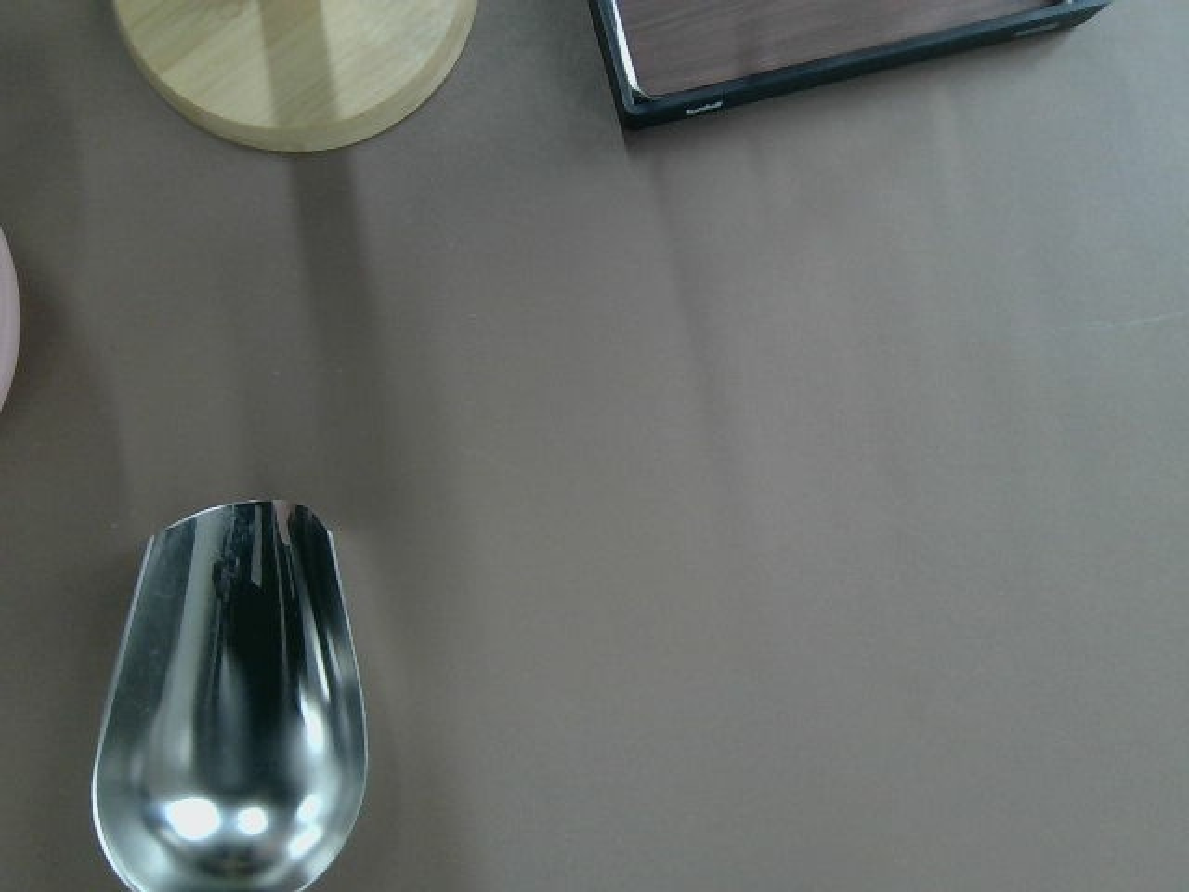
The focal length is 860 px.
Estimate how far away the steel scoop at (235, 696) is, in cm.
31.2
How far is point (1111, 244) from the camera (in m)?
0.369
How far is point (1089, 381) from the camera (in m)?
0.365
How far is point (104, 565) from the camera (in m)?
0.346
